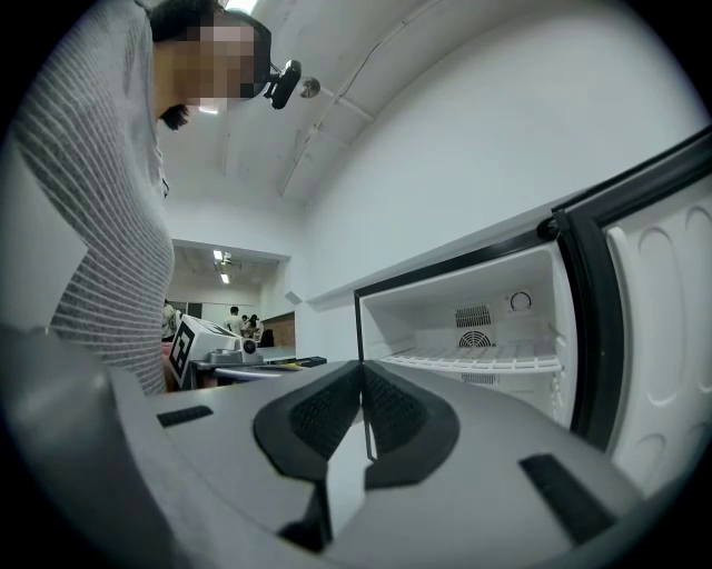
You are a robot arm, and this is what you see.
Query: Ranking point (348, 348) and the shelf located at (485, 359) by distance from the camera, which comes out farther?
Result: point (348, 348)
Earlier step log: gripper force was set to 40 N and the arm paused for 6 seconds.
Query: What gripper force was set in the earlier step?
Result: 40 N
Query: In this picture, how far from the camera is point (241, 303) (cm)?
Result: roughly 441.5 cm
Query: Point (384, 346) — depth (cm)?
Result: roughly 41.0 cm
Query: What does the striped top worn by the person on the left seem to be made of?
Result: Knitted fabric
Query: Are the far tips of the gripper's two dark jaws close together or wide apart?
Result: The far tips of the jaws are close together.
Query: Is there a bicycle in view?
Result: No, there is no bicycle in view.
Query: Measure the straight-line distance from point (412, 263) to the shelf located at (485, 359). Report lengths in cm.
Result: roughly 81.9 cm
